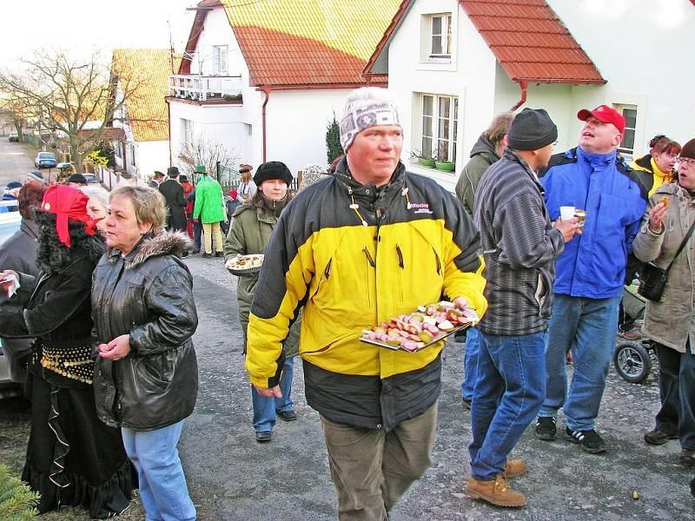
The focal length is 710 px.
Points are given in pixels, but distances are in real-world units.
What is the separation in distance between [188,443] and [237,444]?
37 cm

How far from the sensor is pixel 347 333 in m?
2.99

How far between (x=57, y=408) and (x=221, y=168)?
21.9 m

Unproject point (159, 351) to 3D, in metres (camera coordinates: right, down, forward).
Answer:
(-0.97, 0.47, 3.67)

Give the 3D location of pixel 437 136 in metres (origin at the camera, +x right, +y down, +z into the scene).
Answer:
(2.23, -3.07, 17.61)

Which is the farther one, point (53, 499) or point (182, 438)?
point (182, 438)

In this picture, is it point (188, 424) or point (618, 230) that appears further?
point (188, 424)

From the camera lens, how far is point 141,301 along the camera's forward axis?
144 inches

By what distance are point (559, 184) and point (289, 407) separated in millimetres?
2636

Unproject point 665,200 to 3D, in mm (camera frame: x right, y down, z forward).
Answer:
(2057, -390, 4586)

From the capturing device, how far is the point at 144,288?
3.66 m

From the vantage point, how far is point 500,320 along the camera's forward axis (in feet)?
13.1

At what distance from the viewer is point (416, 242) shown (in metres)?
3.00

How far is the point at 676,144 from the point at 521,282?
3965 mm

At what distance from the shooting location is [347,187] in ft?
9.94

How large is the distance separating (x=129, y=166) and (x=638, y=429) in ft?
176

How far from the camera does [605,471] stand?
452 centimetres

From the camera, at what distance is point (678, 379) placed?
15.8 ft

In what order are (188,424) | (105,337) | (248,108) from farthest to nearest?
1. (248,108)
2. (188,424)
3. (105,337)

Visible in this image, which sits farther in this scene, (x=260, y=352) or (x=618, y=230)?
(x=618, y=230)

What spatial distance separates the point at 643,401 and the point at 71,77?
1693 inches

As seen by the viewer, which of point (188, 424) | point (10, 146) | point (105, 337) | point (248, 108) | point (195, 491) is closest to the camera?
point (105, 337)

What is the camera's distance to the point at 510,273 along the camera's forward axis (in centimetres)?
403
